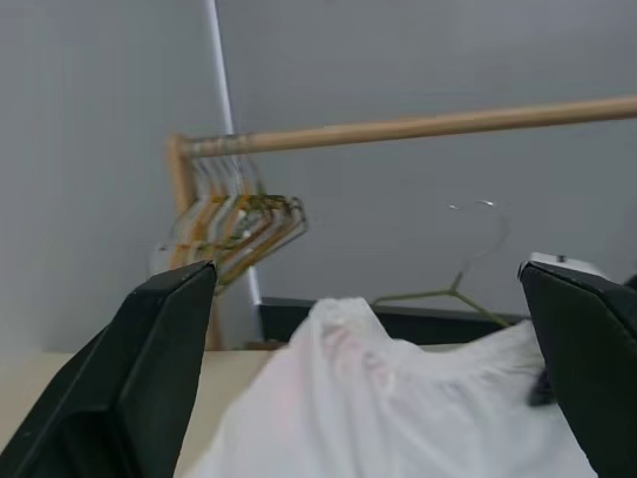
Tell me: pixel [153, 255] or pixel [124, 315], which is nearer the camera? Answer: pixel [124, 315]
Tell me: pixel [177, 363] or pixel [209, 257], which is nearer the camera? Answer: pixel [177, 363]
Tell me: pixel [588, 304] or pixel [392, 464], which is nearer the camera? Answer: pixel [588, 304]
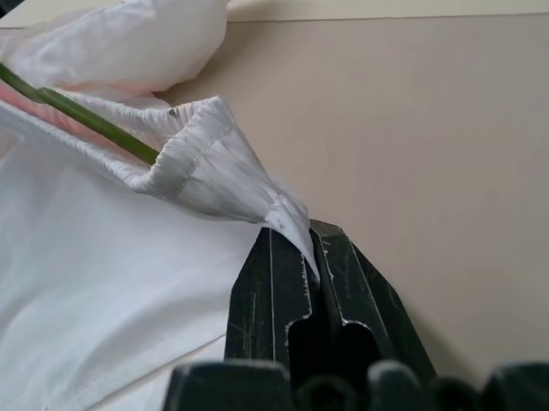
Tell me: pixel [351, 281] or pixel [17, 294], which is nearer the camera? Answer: pixel [351, 281]
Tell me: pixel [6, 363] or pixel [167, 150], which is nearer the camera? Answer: pixel [167, 150]
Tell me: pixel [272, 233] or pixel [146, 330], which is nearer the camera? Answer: pixel [272, 233]
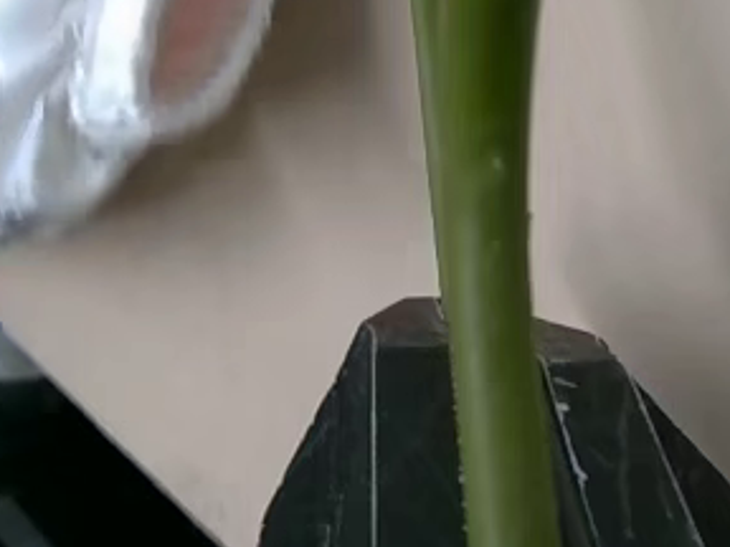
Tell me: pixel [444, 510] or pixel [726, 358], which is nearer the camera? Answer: pixel [444, 510]
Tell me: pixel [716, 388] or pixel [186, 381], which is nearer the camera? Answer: pixel [716, 388]
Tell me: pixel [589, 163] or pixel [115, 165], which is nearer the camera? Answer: pixel [589, 163]
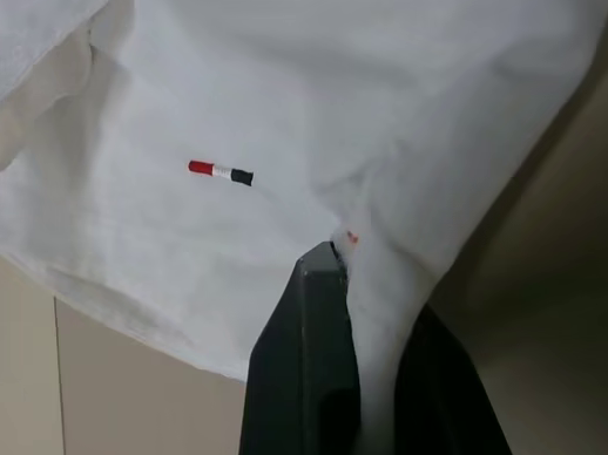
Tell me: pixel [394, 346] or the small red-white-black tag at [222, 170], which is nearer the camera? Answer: pixel [394, 346]
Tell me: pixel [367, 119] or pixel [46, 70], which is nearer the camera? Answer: pixel [367, 119]
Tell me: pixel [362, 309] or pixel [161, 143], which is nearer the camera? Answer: pixel [362, 309]
